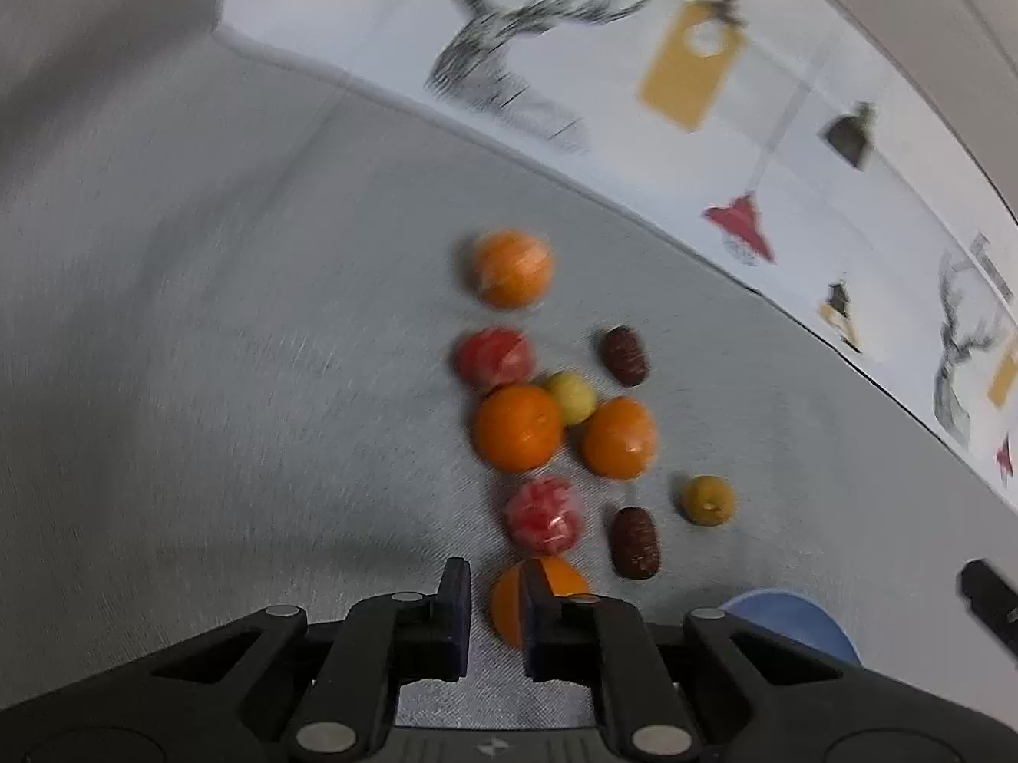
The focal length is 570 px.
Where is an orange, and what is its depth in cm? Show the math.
Pixel: (619, 434)
Edges: (612, 477), (629, 398)
Apparent size = √((629 - 612)² + (477 - 398)²) = 81 px
Actual size ≈ 3.8 cm
Depth = focal length · actual size / apparent size = 570 · 3.8 / 81 = 26.7 cm
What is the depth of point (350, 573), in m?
0.197
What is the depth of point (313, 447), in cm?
20.9
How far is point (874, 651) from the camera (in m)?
0.313
